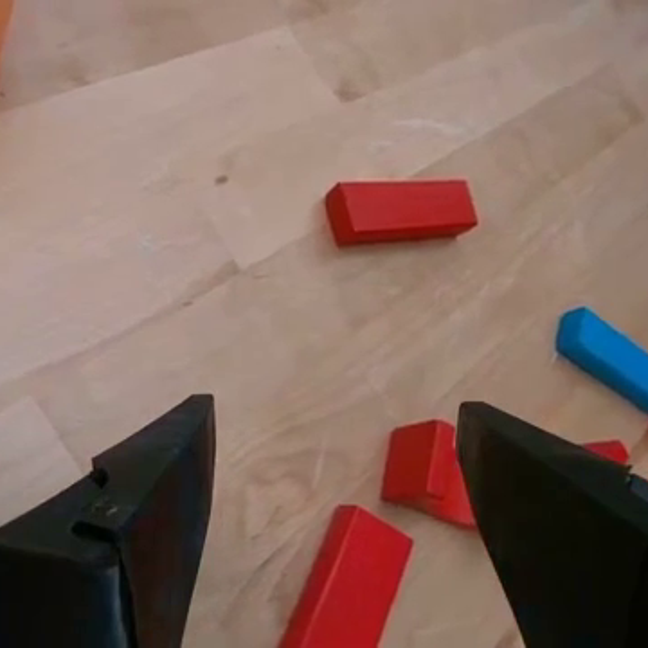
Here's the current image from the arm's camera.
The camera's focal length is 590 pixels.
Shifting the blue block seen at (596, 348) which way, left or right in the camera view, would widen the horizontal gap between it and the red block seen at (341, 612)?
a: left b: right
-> b
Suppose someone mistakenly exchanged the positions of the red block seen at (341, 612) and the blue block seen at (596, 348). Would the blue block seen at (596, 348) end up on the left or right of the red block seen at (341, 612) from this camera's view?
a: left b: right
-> a
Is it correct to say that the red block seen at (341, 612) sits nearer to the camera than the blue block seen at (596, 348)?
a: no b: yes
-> b
